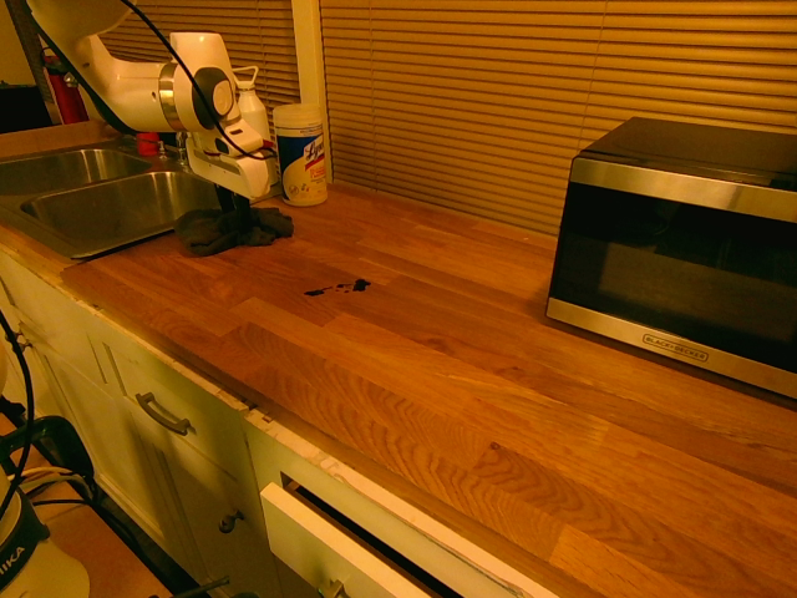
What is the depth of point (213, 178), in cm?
89.8
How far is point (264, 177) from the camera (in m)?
0.836
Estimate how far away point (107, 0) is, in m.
0.493
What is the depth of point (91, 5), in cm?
49.1
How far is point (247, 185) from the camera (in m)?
0.822
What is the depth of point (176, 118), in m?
0.702
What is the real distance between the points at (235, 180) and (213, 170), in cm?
6.9
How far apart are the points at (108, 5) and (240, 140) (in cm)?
30.7
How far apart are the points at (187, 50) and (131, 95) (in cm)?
10.4
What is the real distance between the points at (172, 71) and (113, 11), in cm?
17.9
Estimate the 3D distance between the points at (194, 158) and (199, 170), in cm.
2.1
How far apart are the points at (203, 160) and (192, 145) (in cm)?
3.4
